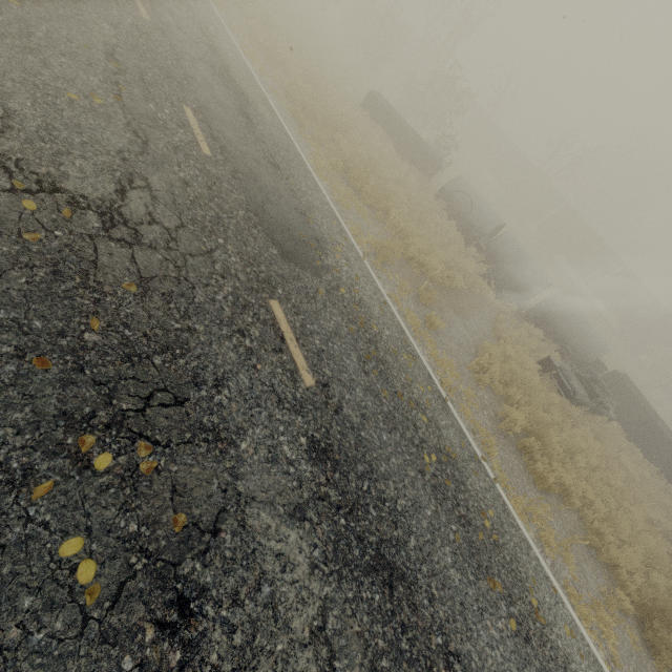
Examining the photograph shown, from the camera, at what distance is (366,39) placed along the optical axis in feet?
96.3

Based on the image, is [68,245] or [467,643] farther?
[467,643]

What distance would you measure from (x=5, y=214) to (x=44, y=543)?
10.8 feet

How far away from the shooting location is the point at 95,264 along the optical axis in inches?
151

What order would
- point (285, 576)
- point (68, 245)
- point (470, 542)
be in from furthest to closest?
point (470, 542)
point (68, 245)
point (285, 576)

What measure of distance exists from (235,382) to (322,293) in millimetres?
2758

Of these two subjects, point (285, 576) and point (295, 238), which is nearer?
point (285, 576)

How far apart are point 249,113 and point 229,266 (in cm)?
621

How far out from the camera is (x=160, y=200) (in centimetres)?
500

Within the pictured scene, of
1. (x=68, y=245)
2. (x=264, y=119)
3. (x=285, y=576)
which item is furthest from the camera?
(x=264, y=119)

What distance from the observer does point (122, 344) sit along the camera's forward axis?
3508mm

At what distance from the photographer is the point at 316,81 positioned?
1523 centimetres

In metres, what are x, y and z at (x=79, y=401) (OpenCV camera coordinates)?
(-2.30, 0.59, 3.01)

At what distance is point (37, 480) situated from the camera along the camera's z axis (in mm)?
2576

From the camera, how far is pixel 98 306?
3.58 m

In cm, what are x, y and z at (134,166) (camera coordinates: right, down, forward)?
(-303, -256, 507)

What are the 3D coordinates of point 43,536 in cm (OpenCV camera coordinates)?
(-212, 145, 244)

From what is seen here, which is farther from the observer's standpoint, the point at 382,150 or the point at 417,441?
the point at 382,150
